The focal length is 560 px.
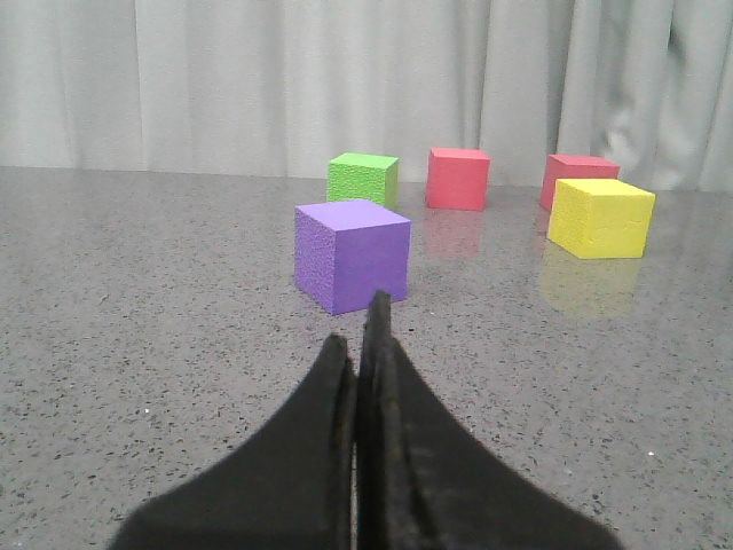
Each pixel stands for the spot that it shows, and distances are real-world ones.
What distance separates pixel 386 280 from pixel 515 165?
0.453 metres

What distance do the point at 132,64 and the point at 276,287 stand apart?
43.2 cm

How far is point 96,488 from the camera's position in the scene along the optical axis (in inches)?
8.64

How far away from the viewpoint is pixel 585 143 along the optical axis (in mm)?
769

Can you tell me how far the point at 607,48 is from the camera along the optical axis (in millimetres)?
750

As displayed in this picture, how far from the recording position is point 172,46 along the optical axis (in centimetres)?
68.1

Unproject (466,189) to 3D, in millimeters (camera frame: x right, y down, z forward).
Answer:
(112, -67, 632)

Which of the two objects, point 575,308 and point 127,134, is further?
point 127,134

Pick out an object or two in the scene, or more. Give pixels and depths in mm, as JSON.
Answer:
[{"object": "purple cube", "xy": [351, 253], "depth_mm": 361}]

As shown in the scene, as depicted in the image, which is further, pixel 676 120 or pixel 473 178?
pixel 676 120

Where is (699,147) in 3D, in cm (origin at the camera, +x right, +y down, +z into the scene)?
(46.2, -14.2, 78.8)

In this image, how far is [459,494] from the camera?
0.062m

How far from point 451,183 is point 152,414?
0.442 metres

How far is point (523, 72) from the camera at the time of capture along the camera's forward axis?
722 mm

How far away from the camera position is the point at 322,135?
73.9cm

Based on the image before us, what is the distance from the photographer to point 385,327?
0.385ft

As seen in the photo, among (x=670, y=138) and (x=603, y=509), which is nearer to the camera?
(x=603, y=509)

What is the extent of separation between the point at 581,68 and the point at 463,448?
0.752 metres
